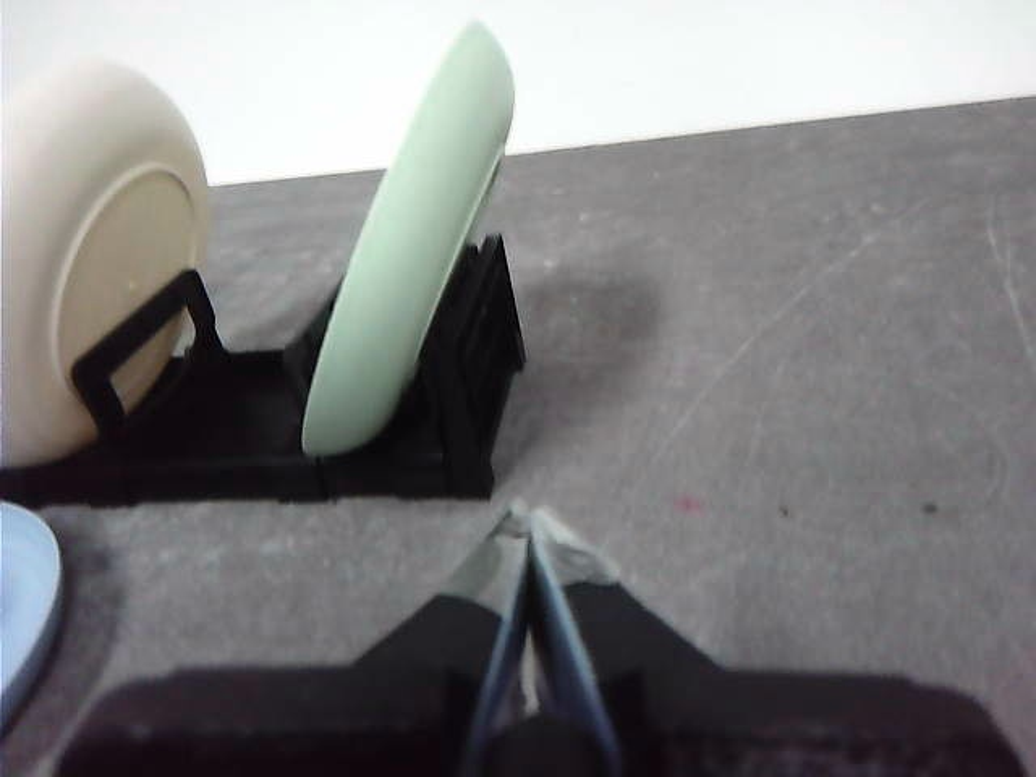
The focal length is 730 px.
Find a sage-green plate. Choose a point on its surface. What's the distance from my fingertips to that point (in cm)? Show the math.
Where the fingertips would meet: pixel (530, 527), depth: about 13.4 cm
Sage-green plate: pixel (413, 250), depth: about 23.6 cm
Forward = object depth - fingertip depth = 23.6 - 13.4 = 10.2 cm
Right of the fingertips: about -3.8 cm
Down from the fingertips: about -7.0 cm
Total distance = sqrt(forward^2 + right^2 + down^2) = sqrt(10.2^2 + (-3.8)^2 + (-7.0)^2) = 12.9 cm
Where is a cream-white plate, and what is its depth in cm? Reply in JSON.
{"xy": [97, 227], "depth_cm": 30.5}
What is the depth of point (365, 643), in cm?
26.8
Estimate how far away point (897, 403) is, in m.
0.331
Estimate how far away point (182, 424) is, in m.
0.395
